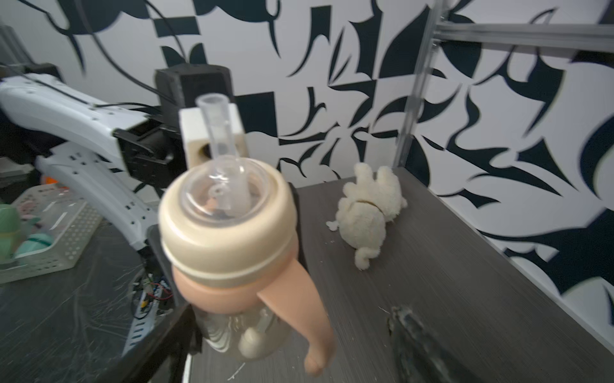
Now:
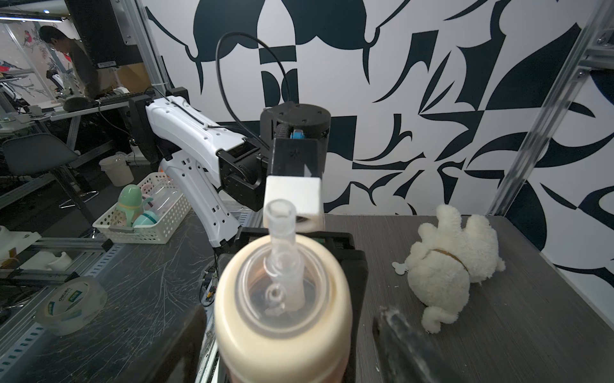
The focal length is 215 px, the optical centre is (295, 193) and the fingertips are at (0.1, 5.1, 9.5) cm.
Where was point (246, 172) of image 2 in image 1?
[154, 149]
